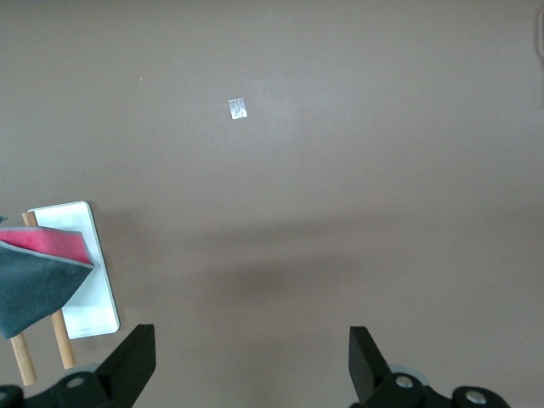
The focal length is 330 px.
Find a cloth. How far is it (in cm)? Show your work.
Location: (46, 263)
Edges: (46, 228), (46, 315)
Apparent size = 315 - 228 = 87 px
Real size ≈ 12.4 cm
Depth = focal length × real size / apparent size = 330 × 12.4 / 87 = 47.0 cm
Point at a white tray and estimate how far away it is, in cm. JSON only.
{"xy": [89, 312], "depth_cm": 58.5}
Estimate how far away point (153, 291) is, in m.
0.584
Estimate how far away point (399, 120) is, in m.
0.535
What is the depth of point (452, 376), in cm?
60.3
